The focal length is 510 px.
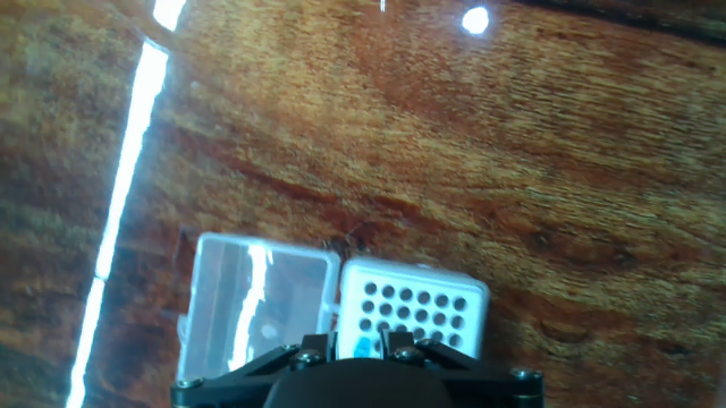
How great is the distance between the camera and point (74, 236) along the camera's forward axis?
14.33 inches

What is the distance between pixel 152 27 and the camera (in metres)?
0.363

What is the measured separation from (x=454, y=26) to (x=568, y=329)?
0.733 ft

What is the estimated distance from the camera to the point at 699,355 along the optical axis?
0.351 m

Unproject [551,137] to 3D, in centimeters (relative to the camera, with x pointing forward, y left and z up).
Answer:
(35.5, -12.8, 4.3)

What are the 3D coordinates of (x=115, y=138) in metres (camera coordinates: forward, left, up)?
(0.364, 0.177, 0.043)

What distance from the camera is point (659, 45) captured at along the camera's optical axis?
353mm

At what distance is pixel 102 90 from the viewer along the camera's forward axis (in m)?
0.364

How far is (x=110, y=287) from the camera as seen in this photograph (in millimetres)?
363

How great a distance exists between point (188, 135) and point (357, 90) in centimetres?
12.3

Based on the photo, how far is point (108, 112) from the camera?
36.4 centimetres

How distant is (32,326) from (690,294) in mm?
459

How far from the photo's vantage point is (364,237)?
14.12 inches

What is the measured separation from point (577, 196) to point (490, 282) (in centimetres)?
8.4

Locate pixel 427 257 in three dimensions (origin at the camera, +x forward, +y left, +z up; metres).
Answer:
(0.357, -0.042, -0.041)

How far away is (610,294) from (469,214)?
0.362ft

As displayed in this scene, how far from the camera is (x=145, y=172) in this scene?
14.29 inches

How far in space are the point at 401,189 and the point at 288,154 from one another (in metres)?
0.083
